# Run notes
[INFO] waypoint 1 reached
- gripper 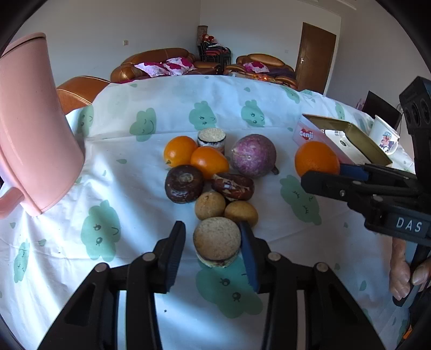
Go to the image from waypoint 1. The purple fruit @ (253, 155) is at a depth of 6.1 inches.
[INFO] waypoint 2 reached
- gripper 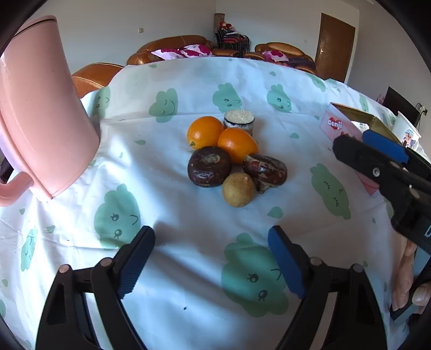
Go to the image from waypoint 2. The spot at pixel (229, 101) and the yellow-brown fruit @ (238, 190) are 6.9 inches apart.
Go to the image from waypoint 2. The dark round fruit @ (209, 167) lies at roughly 5.1 inches from the camera.
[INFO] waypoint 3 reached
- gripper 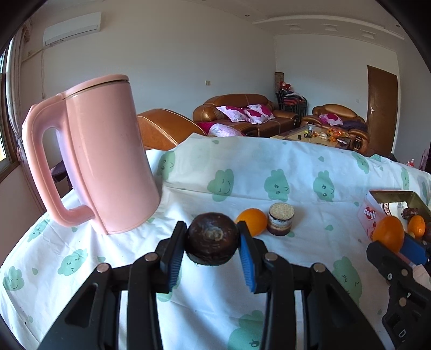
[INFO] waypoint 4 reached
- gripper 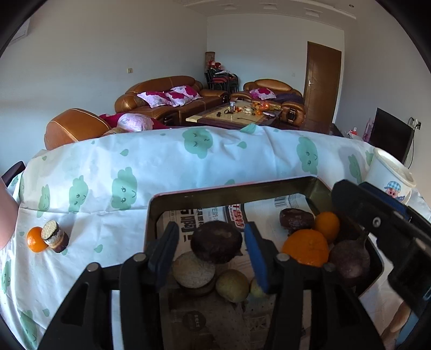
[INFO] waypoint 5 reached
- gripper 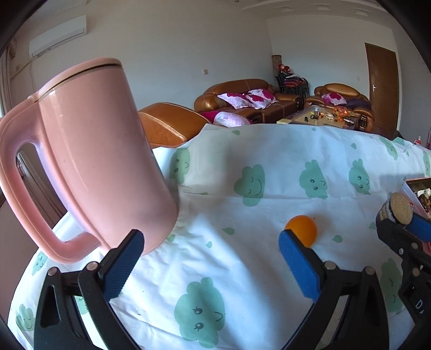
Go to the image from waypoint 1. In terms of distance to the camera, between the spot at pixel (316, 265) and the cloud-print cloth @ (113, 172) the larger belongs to the cloud-print cloth @ (113, 172).
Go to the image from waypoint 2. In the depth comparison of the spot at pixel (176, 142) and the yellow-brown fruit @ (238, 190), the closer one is the yellow-brown fruit @ (238, 190).
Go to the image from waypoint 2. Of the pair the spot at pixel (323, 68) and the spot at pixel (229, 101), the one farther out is the spot at pixel (323, 68).
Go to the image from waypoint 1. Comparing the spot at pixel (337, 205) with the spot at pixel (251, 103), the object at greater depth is the spot at pixel (251, 103).
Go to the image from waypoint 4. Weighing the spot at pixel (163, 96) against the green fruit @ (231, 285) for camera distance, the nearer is the green fruit @ (231, 285).
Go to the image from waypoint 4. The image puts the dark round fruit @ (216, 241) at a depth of 4.2 inches.
